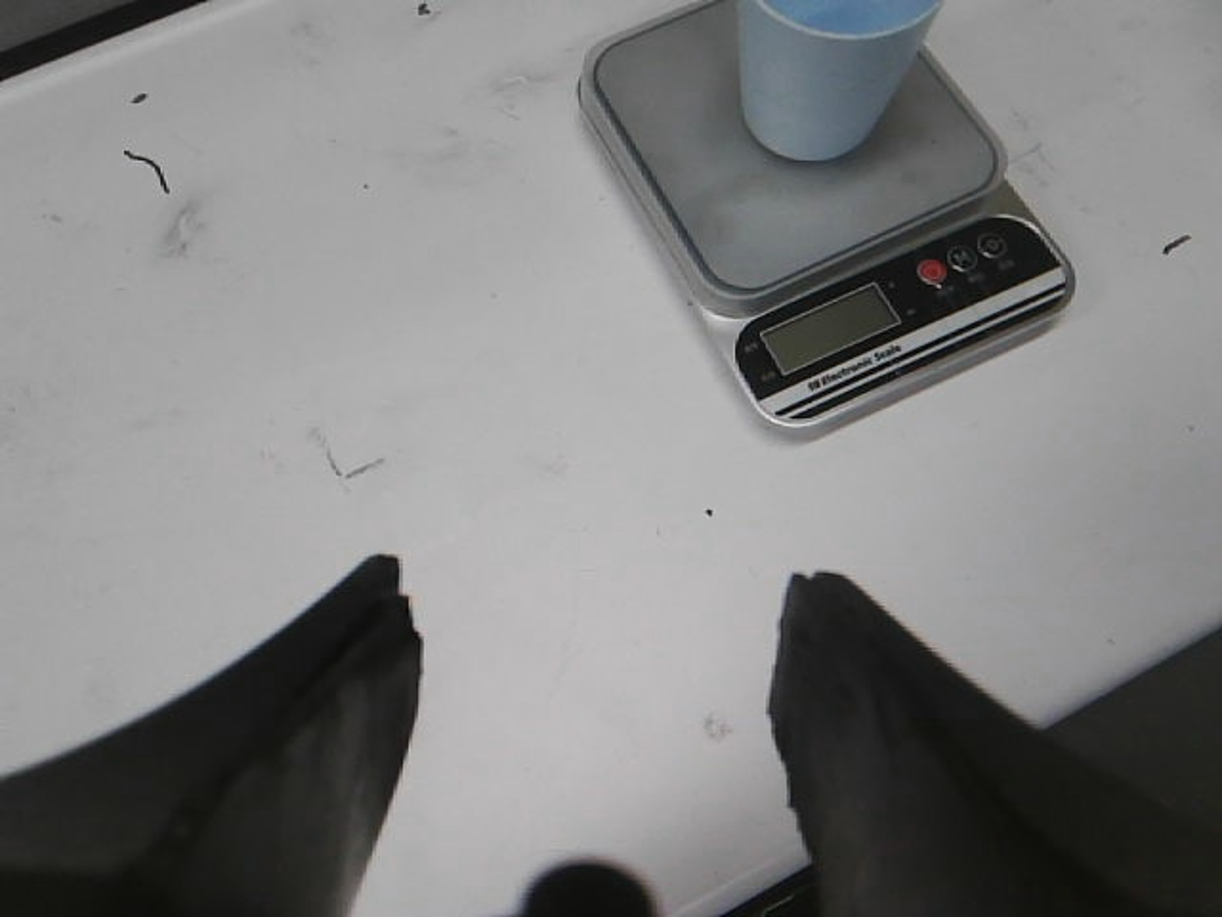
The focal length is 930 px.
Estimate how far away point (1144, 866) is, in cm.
6.4
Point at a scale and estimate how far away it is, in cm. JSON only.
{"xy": [863, 276], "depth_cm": 38.9}
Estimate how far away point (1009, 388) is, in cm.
39.0
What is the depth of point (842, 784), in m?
0.10
